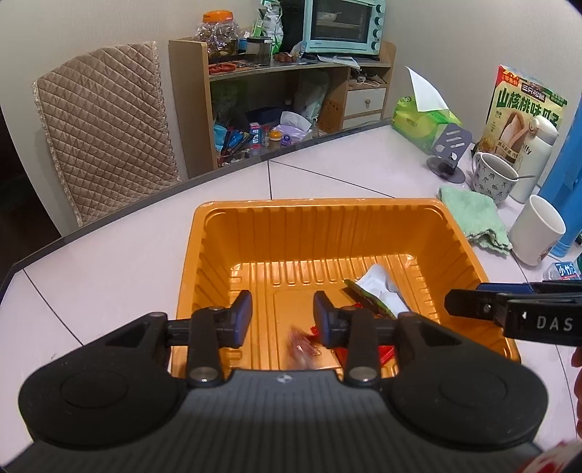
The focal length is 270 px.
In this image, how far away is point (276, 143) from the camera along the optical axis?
1.003m

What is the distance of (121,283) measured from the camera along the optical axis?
0.264m

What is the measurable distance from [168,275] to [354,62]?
1.046 metres

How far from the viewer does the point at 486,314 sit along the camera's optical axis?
12.9 centimetres

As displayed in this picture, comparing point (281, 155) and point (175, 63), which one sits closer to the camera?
point (281, 155)

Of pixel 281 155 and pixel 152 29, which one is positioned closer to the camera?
pixel 281 155

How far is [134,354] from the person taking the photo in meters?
0.062

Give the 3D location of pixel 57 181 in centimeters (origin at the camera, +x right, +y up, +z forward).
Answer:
(-99.5, 21.5, 86.5)

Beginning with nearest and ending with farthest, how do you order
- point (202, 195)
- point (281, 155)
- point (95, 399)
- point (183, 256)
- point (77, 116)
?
point (95, 399) < point (183, 256) < point (202, 195) < point (281, 155) < point (77, 116)

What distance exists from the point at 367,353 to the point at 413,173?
0.453 m

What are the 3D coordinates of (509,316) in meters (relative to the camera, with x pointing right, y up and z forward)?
(0.126, -0.048, 0.107)

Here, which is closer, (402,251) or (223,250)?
(223,250)

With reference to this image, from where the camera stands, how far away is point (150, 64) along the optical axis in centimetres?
66.3

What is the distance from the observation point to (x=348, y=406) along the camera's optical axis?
49 millimetres

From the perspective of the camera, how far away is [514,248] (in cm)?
30.7

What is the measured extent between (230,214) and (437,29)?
3.847 ft

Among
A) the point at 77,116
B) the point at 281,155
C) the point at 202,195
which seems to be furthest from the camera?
the point at 77,116

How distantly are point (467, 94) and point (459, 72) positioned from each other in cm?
9.5

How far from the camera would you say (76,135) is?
64.1 centimetres

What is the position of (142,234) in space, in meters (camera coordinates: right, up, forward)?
(-0.182, -0.006, 0.316)

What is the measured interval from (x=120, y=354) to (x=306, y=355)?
191 millimetres

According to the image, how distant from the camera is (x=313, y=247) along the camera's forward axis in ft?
0.947

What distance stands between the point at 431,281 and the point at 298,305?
15.3 centimetres
